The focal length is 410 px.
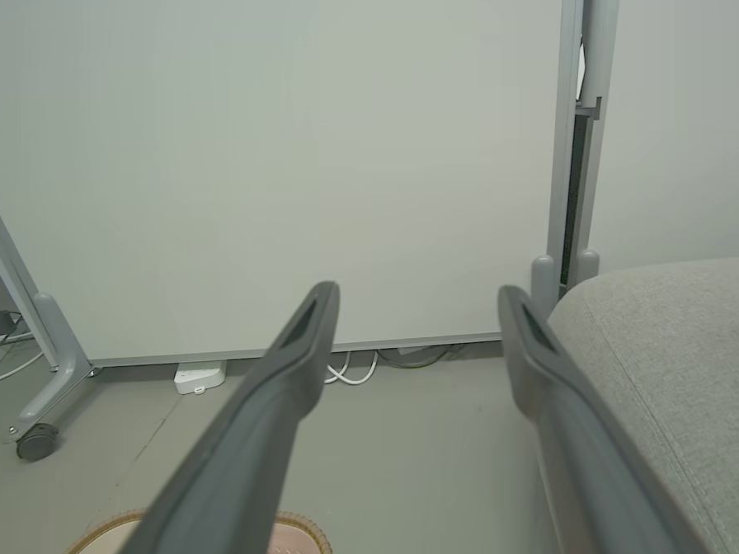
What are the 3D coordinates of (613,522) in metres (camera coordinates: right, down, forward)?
(0.033, 0.034, 0.050)

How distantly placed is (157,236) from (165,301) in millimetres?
135

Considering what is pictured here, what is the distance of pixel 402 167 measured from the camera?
2.101ft

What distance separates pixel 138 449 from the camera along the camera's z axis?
759 millimetres

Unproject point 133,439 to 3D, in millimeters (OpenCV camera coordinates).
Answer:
(-430, 298, 783)

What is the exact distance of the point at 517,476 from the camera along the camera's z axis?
1.915 feet

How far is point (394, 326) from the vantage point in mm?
784

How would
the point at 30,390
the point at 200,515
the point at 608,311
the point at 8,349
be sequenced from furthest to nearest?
the point at 8,349 → the point at 30,390 → the point at 608,311 → the point at 200,515

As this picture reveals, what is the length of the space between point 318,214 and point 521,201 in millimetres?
340

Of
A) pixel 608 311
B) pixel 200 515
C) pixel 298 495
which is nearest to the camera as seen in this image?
pixel 200 515

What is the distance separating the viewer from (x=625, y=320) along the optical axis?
338 mm

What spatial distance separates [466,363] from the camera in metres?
0.825

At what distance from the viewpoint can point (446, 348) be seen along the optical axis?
875 mm

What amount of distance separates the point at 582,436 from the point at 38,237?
0.944m

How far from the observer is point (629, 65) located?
53.5 centimetres

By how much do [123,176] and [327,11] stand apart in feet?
1.376

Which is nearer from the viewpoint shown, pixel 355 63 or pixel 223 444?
pixel 223 444

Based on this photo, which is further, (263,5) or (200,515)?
(263,5)

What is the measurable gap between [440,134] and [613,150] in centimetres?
27.8

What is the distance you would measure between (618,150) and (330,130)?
456 mm

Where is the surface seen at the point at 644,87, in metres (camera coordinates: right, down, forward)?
(0.409, -0.285, 0.545)

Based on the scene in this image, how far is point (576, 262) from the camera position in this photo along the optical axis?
0.688 m

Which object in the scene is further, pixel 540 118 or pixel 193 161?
pixel 193 161
